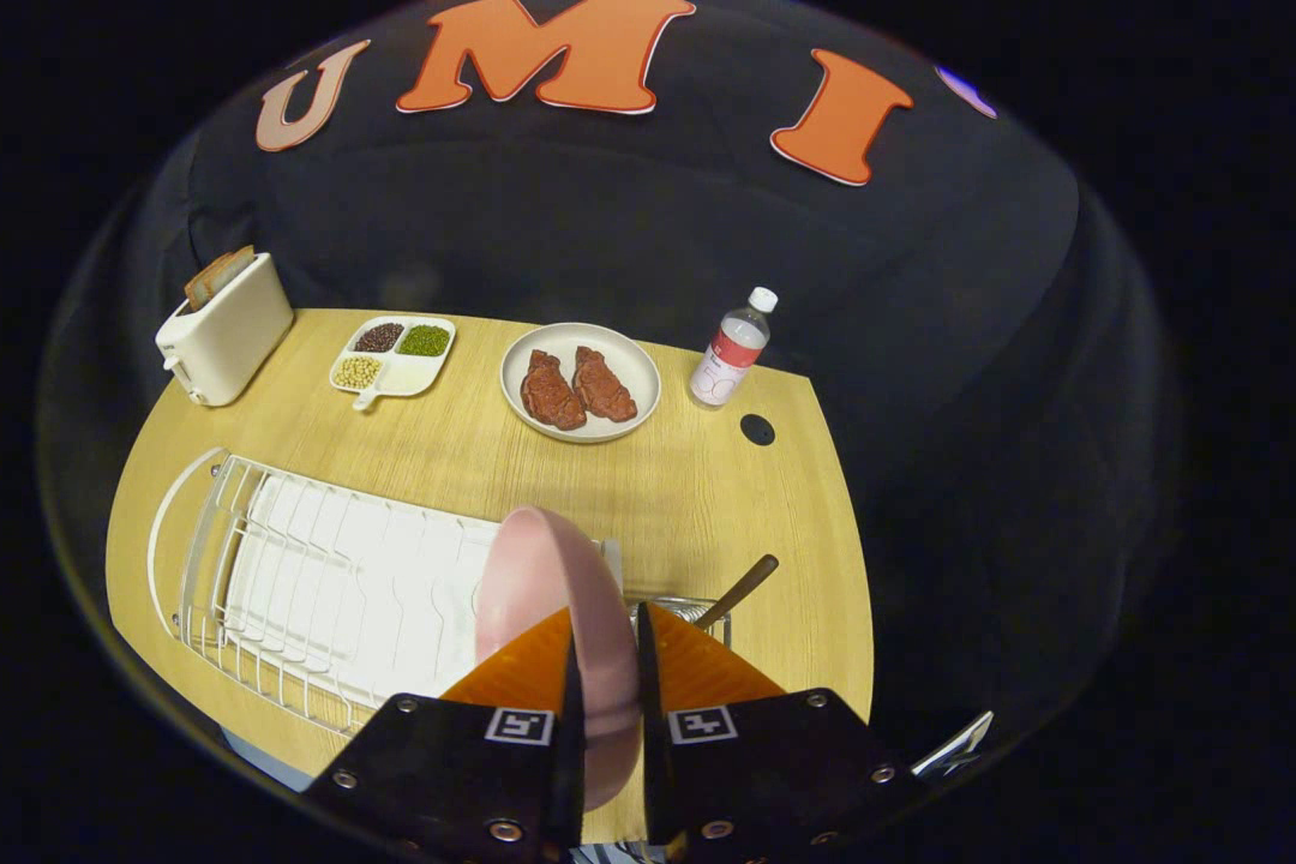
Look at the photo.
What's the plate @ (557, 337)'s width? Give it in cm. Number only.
18.8
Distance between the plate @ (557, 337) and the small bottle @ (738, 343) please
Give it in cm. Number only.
23.3
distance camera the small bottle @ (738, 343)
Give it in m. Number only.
0.388
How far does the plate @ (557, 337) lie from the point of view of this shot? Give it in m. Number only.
0.494
